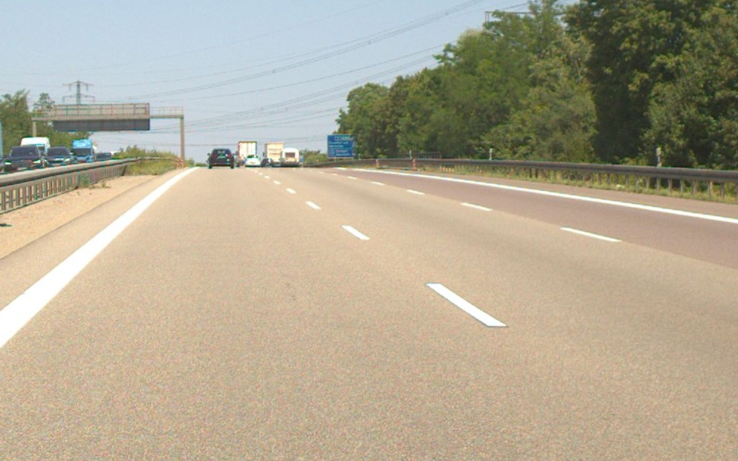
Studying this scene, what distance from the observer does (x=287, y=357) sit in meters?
17.3

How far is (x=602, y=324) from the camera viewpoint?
20.7 meters

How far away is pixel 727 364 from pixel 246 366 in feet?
10.8

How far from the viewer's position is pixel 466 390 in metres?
15.2

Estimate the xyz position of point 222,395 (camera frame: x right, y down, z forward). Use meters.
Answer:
(-0.85, 0.95, 14.80)

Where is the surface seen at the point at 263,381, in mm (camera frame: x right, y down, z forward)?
(-649, 920, 15652)

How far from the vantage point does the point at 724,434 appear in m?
13.3

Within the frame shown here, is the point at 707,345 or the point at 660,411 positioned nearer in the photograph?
the point at 660,411

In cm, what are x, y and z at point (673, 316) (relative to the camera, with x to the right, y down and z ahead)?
(260, 73, 2197)

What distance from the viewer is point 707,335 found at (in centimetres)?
1975

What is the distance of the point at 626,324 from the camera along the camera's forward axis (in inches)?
817

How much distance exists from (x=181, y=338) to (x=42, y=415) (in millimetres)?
4813

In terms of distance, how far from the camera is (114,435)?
12.9 m

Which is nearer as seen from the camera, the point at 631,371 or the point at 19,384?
the point at 19,384

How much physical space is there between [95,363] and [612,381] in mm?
3391

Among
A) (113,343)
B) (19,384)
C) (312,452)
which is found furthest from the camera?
(113,343)

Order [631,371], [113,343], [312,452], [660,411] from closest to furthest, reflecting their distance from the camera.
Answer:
[312,452], [660,411], [631,371], [113,343]

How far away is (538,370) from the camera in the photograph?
1658cm

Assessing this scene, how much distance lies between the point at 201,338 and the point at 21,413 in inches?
208

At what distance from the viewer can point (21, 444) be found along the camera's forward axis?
485 inches

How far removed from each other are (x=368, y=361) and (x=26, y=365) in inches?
89.9

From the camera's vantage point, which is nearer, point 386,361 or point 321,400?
point 321,400

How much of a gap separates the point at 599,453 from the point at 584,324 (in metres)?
8.40
